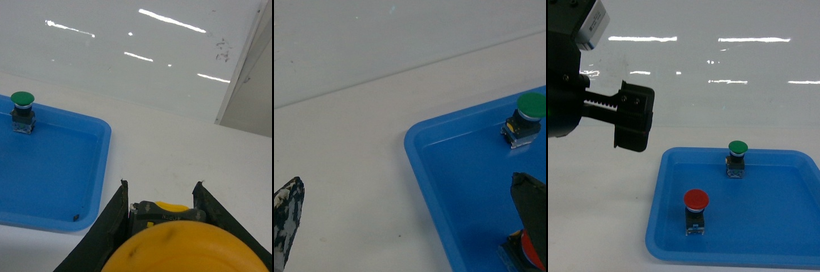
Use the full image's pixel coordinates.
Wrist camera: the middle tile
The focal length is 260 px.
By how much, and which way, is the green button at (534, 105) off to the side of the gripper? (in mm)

The left/right gap between the gripper fingers and the green button at (534, 105) measures 162 mm right.

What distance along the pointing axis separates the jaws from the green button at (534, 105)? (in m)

Along the gripper's pointing direction, the green button at (534, 105) lies ahead of the fingertips by 0.192 m.

